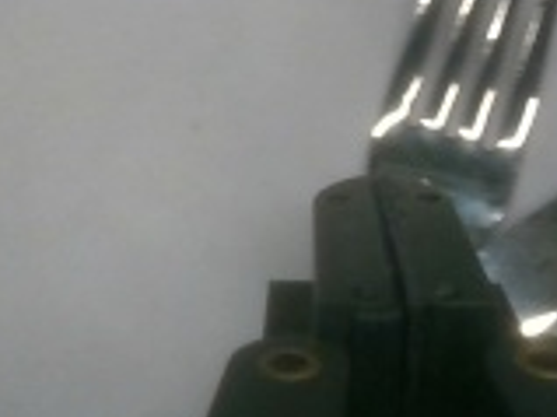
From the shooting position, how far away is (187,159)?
0.127m

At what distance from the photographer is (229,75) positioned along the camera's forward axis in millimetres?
130

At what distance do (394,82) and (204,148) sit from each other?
0.111 ft

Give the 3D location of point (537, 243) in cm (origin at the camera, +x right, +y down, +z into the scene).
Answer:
(4.1, 0.6, 11.9)

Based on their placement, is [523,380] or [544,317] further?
[544,317]

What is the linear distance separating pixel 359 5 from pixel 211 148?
0.036 m

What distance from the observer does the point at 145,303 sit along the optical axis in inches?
4.81

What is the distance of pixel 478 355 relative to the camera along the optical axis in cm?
7.0

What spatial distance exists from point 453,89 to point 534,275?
0.034m

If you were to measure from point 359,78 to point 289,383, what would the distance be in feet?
0.242

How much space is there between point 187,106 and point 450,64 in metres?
0.045

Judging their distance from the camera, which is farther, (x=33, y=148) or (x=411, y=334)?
(x=33, y=148)

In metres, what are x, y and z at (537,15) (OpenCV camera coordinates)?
(0.045, -0.034, 0.130)

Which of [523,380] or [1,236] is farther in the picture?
[1,236]

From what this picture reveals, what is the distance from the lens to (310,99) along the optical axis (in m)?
0.129

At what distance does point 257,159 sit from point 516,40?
0.049 metres

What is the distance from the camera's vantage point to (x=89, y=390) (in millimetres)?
120

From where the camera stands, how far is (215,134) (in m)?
0.128

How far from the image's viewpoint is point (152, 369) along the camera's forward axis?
0.120 meters

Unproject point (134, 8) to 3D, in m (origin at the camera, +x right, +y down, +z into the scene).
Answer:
(-0.025, -0.035, 0.133)

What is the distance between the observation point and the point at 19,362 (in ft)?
0.397
